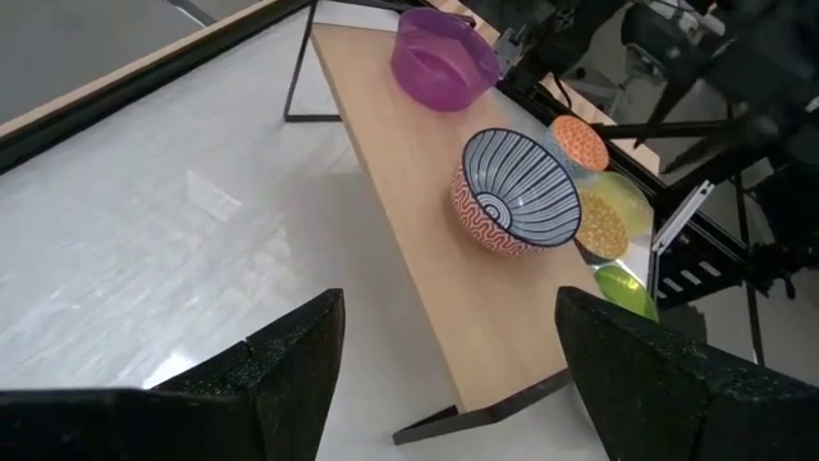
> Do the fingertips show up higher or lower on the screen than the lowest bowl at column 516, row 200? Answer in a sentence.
The fingertips are lower in the frame.
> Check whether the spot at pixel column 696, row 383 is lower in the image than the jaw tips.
Yes.
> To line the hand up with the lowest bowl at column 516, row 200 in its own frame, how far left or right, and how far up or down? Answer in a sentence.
The alignment correction needed for the lowest bowl at column 516, row 200 in the gripper frame is 8.5 centimetres right and 4.7 centimetres down.
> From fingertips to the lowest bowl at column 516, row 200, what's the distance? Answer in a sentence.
The lowest bowl at column 516, row 200 is located 29.7 centimetres from the end effector's fingertips.
